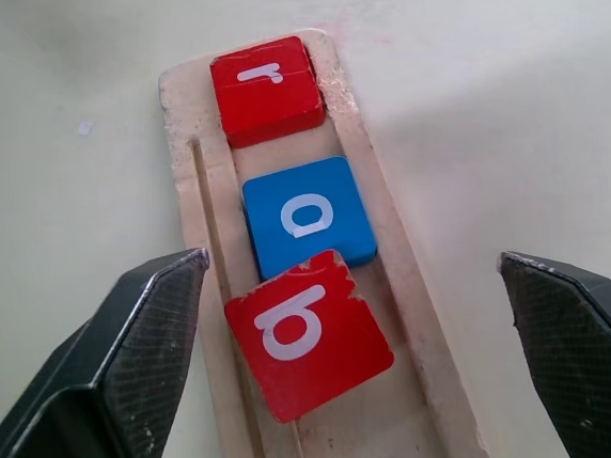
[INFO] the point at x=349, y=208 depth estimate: 0.118 m
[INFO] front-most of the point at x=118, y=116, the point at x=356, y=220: The point at x=356, y=220
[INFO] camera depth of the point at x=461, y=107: 0.141 m
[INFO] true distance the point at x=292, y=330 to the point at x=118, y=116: 0.100 m
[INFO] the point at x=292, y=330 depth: 0.100 m
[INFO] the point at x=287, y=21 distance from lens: 0.160 m
